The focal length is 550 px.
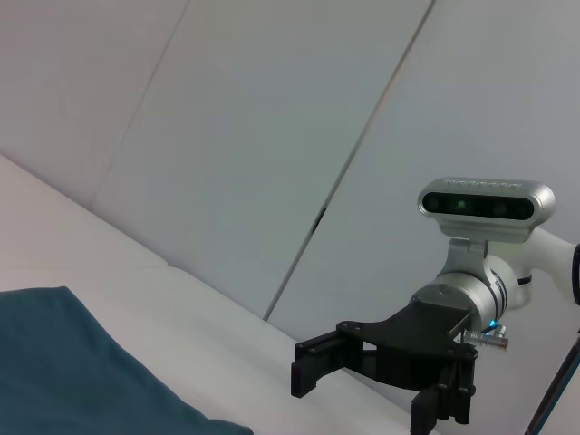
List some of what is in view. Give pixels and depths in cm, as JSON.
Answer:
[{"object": "shirt", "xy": [72, 372], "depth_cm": 44.2}]

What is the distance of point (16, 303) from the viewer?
19.97 inches

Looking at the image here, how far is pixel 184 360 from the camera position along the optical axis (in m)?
0.582

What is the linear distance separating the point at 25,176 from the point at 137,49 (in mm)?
299

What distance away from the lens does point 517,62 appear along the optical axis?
779mm

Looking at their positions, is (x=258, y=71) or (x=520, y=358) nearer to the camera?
(x=520, y=358)

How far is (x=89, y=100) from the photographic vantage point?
3.278 ft

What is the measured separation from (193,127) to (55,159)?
0.917 feet

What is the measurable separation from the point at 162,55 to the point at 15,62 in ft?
1.000

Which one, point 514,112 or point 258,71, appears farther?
point 258,71

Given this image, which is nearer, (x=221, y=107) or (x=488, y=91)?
(x=488, y=91)

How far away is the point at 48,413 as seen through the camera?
0.379m

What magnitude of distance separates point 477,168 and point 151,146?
1.751 feet

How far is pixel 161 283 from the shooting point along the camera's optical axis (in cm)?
79.6

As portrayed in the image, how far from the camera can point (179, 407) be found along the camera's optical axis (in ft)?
1.530

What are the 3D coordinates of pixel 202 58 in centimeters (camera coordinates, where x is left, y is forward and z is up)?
(13.7, 93.5, 27.5)

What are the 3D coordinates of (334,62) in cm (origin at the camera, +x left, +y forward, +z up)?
(-7.9, 86.2, 24.6)

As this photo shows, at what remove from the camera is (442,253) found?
2.614ft
